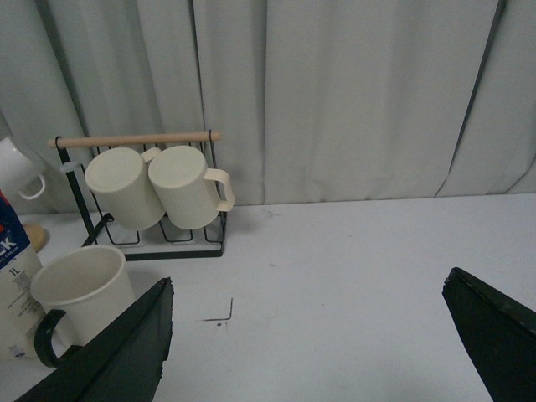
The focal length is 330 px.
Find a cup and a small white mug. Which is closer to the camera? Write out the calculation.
Cup: at (182, 180), depth: about 41.8 cm
Small white mug: at (21, 165), depth: about 48.2 cm
Comparison: 41.8 < 48.2
Closer: cup
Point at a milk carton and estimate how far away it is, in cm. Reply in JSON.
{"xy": [21, 313], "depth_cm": 35.2}
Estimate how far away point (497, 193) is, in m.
0.66
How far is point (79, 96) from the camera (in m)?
0.51
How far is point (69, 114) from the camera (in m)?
0.52
